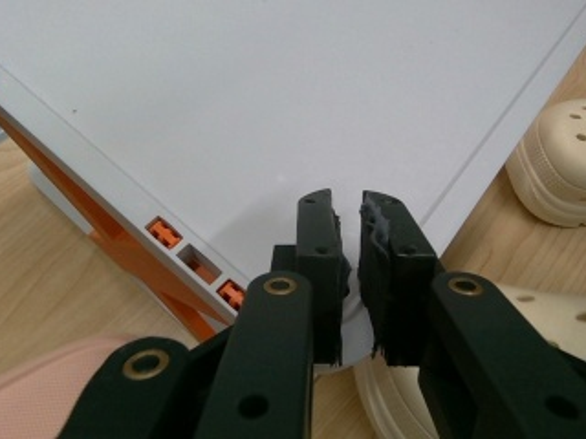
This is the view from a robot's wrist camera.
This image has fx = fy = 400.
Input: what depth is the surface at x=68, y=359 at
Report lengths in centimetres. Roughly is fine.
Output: About 25 centimetres from the camera.
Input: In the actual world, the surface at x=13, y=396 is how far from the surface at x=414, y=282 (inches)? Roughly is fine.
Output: Straight line: 10 inches.
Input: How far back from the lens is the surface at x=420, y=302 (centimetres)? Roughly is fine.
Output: Its depth is about 8 centimetres.
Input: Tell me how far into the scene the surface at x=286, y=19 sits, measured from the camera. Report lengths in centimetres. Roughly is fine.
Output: It's about 15 centimetres away.
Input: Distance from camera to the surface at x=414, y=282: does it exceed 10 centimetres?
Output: No
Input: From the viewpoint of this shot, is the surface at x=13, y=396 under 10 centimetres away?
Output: No
